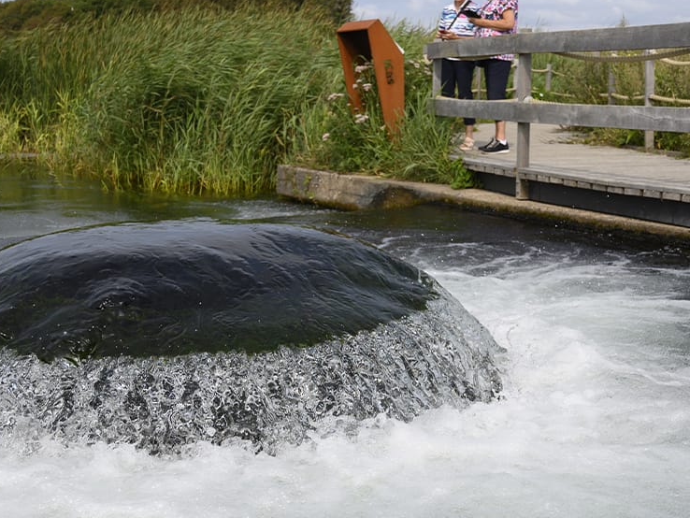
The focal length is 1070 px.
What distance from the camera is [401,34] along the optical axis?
42.2 feet

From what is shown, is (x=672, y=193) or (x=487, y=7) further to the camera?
(x=487, y=7)

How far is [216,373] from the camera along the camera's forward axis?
3853 millimetres

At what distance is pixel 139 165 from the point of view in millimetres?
12123

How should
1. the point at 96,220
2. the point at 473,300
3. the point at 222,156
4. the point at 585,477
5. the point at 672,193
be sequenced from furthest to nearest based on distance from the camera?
the point at 222,156 → the point at 96,220 → the point at 672,193 → the point at 473,300 → the point at 585,477

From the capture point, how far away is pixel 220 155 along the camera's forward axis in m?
11.5

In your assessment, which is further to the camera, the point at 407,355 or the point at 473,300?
the point at 473,300

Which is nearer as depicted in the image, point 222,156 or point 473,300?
point 473,300

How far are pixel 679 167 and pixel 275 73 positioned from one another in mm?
4583

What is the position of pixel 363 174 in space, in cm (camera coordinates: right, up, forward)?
(17, 79, 1007)

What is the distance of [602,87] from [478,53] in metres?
4.71

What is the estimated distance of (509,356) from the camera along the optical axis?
484 centimetres

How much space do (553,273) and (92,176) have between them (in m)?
7.89

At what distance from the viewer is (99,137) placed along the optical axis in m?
12.8

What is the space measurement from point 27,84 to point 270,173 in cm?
612

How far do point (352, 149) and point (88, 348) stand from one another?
21.5ft

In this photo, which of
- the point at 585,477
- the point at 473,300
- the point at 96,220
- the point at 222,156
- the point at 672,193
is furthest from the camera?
the point at 222,156

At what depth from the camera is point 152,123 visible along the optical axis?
12.1 metres

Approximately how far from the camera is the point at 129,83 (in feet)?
39.2

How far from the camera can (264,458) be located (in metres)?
3.71

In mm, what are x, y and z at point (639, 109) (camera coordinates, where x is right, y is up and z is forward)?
(2100, 1061, 7532)

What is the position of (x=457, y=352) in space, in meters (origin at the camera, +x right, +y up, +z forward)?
(0.46, -0.38, 4.40)

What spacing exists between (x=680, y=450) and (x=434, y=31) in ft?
34.6
